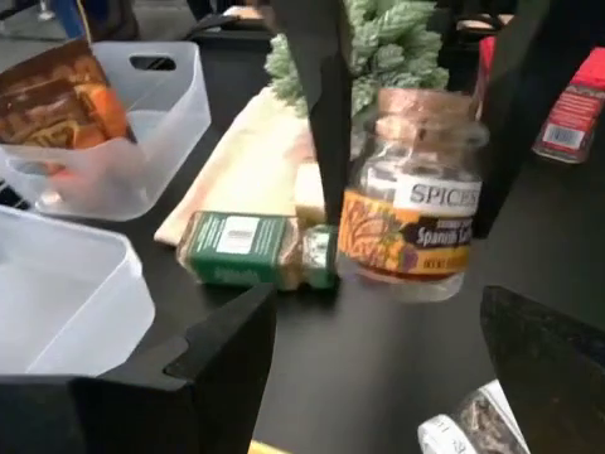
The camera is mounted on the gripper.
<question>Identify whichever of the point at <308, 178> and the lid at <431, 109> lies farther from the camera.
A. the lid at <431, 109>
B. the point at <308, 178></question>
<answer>B</answer>
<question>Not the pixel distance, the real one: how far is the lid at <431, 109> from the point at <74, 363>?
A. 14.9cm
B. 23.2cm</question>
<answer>B</answer>
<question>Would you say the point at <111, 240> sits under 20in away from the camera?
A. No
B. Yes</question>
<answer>B</answer>
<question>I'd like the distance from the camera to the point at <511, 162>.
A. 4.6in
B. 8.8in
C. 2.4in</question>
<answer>A</answer>
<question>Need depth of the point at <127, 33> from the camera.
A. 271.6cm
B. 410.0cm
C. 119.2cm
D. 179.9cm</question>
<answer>A</answer>
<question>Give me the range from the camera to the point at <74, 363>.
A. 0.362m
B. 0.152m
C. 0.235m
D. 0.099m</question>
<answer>C</answer>
